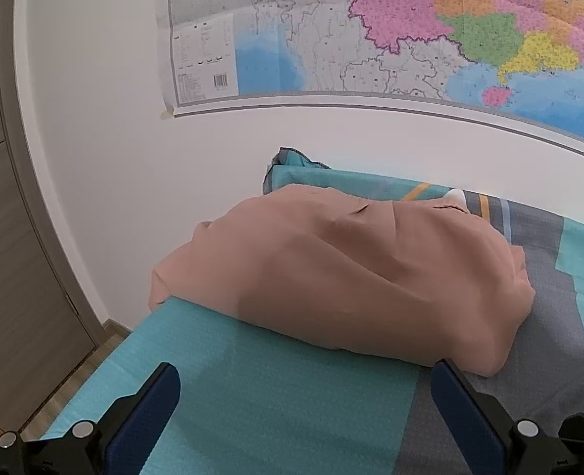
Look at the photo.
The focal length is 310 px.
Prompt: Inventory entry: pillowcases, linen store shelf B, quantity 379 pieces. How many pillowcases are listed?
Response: The entry lists 379 pieces.

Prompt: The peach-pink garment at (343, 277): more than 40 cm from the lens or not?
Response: No.

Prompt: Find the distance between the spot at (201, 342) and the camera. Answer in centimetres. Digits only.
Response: 23.5

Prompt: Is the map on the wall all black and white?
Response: No, the map is multicoloured, with areas such as pink, green, yellow and blue.

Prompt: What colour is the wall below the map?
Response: The wall below the map is white.

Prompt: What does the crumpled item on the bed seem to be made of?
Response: Soft fabric

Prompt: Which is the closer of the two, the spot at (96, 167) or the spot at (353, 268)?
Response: spot at (353, 268)

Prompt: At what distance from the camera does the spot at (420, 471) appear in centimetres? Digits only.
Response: 13.2

